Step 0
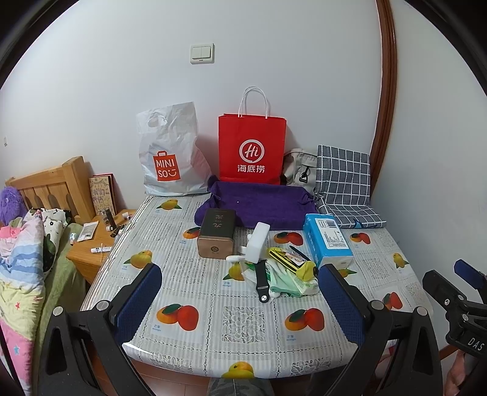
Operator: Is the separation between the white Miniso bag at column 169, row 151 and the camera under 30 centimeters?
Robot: no
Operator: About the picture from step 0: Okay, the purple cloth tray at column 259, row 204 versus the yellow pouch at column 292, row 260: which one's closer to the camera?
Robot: yellow pouch
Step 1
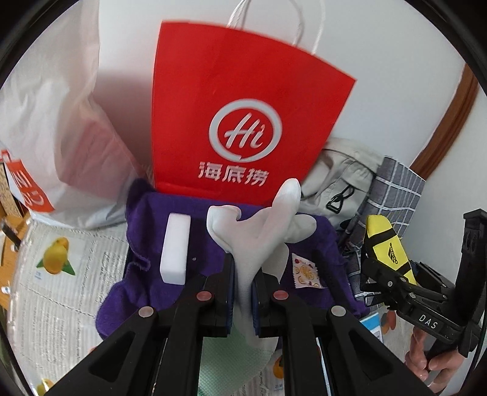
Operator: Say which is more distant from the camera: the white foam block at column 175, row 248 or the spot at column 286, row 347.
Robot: white foam block at column 175, row 248
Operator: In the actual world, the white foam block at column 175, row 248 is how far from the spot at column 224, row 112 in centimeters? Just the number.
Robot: 16.2
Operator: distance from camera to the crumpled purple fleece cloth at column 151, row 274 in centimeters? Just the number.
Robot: 21.3
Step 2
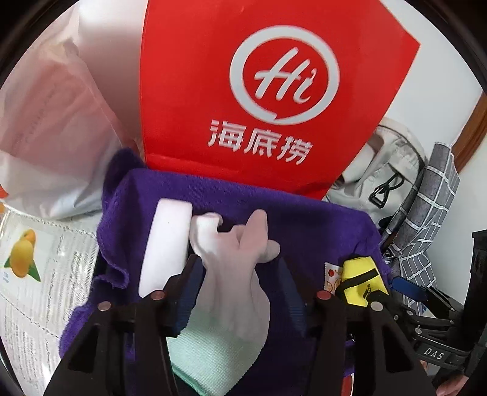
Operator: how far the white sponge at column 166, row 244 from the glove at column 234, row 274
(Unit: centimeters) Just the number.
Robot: 5.3
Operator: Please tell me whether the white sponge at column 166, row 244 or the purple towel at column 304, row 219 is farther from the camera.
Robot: purple towel
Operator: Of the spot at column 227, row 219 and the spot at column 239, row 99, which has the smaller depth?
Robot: spot at column 239, row 99
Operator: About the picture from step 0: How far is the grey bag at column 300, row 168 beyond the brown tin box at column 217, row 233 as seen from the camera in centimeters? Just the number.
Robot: 25.0
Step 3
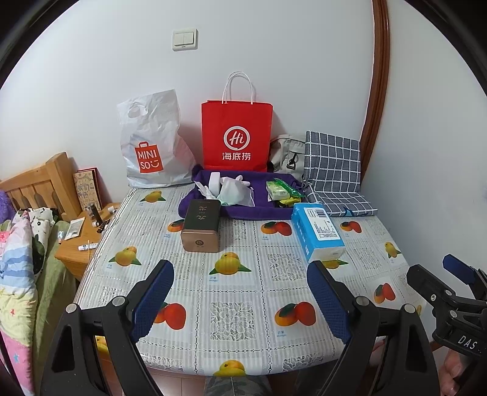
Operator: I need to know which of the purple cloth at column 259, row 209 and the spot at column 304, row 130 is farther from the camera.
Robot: spot at column 304, row 130
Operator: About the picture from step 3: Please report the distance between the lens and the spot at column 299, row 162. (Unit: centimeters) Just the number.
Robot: 63.8
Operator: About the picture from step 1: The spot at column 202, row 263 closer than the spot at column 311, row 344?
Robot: no
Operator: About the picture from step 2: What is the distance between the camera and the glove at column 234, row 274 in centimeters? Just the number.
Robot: 12.6
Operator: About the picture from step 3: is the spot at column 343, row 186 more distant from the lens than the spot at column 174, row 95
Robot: yes
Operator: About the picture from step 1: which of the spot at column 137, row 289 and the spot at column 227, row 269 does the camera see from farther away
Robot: spot at column 137, row 289
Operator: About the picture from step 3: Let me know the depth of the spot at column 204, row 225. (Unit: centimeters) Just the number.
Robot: 39.4
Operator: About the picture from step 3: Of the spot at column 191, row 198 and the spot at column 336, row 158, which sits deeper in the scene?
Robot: spot at column 336, row 158
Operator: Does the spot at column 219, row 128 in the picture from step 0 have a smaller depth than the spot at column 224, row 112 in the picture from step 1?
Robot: no
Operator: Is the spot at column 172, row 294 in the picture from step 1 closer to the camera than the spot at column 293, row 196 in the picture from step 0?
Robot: yes
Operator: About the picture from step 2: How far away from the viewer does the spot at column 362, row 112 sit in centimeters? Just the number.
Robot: 12.8
